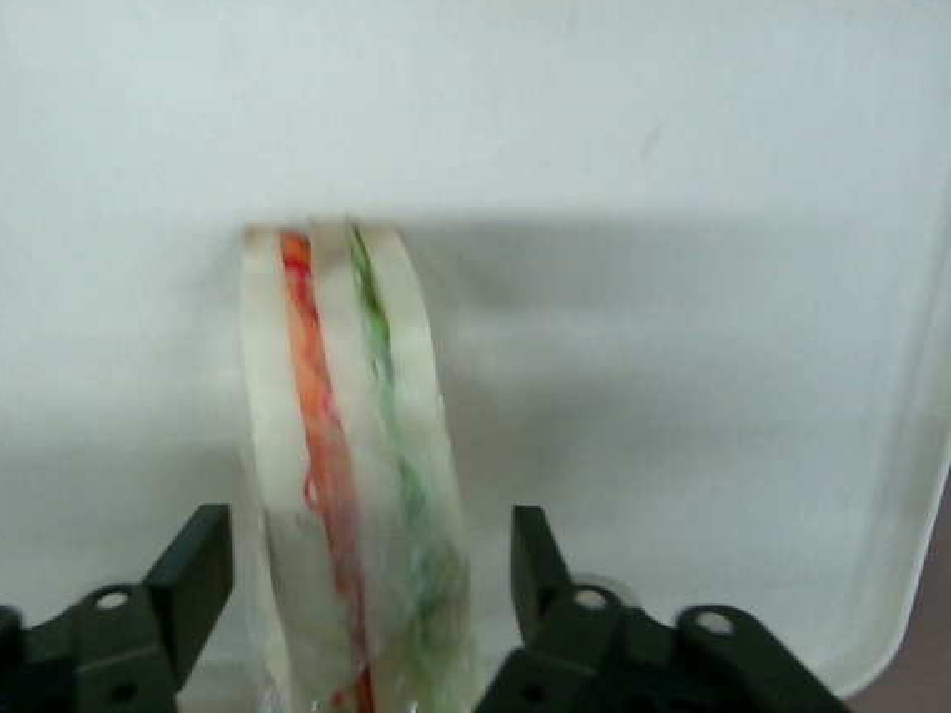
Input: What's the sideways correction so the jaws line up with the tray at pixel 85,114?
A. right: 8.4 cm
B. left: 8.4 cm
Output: B. left: 8.4 cm
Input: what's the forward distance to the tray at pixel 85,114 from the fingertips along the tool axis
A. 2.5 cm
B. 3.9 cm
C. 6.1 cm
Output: B. 3.9 cm
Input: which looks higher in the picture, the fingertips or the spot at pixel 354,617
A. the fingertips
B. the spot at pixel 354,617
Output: A. the fingertips
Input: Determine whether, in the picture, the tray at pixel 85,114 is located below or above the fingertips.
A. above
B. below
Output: A. above
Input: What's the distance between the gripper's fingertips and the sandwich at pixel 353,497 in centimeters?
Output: 1.7 cm
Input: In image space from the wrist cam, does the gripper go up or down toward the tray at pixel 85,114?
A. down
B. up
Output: B. up
